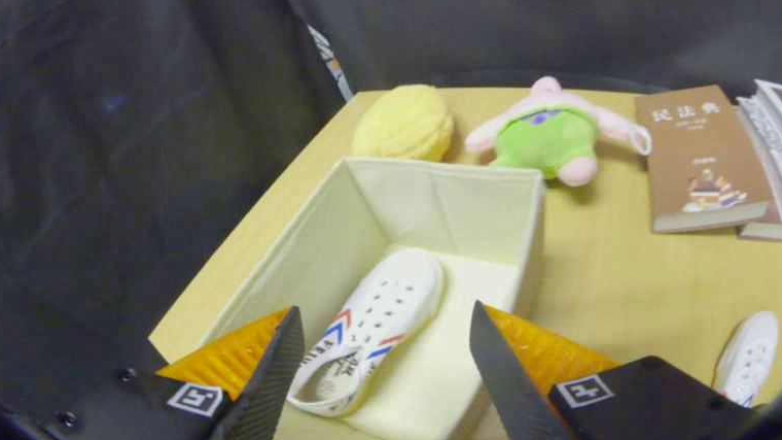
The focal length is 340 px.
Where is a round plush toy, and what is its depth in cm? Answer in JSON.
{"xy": [403, 123], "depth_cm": 50.6}
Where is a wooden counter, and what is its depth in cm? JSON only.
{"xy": [629, 284], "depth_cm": 28.6}
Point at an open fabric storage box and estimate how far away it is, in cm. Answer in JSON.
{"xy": [443, 211], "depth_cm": 32.3}
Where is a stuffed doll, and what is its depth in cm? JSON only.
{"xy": [552, 134], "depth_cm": 36.5}
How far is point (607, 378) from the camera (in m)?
0.064
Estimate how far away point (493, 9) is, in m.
0.607
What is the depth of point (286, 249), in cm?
28.0
